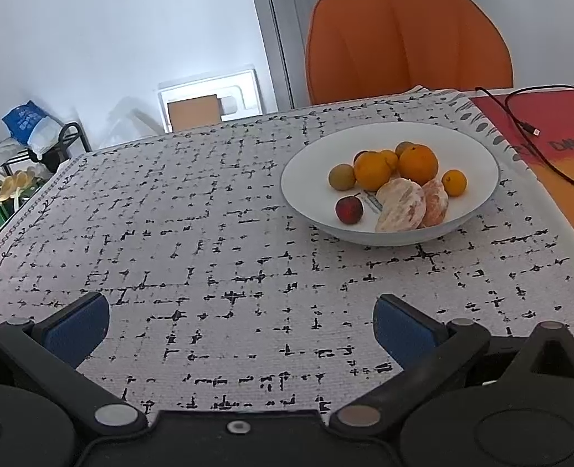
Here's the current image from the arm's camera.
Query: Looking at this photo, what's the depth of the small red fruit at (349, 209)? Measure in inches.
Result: 14.1 in
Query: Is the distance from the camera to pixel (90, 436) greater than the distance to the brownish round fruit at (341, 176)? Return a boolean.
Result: False
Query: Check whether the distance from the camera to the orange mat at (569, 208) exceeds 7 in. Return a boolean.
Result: True
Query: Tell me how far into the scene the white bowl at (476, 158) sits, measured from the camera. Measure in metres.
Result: 0.368 m
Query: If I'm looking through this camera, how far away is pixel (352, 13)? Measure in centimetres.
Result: 79.6 cm
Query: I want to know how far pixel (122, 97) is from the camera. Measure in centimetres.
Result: 180.9 cm
